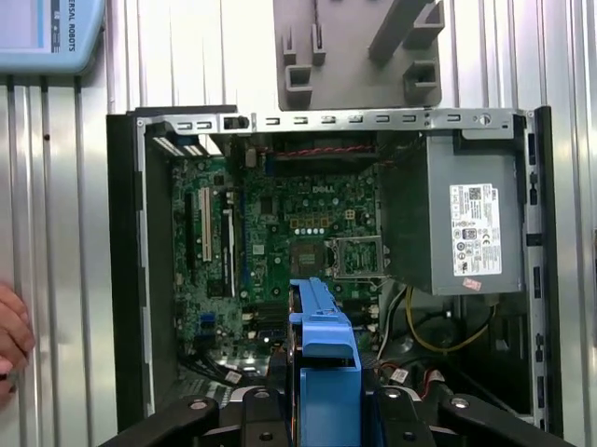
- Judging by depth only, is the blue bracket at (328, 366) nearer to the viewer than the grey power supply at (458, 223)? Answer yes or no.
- Yes.
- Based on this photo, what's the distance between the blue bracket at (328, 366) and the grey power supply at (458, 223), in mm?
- ~227 mm.
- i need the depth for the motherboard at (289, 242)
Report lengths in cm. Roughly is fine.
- ~45 cm.
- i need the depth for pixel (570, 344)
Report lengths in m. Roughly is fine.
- ~0.48 m.
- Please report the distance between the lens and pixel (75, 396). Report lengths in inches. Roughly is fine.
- ~18 in.
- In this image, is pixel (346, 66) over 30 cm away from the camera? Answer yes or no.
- Yes.
